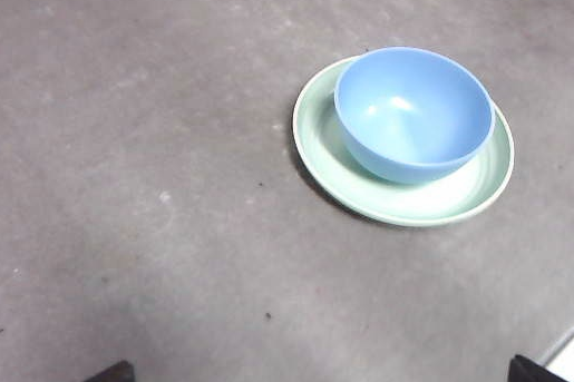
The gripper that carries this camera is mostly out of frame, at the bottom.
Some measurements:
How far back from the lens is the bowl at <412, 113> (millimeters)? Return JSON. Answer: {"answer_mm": 488}
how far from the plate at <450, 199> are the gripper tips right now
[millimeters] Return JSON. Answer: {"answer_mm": 351}
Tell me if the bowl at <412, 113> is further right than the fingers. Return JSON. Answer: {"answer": true}
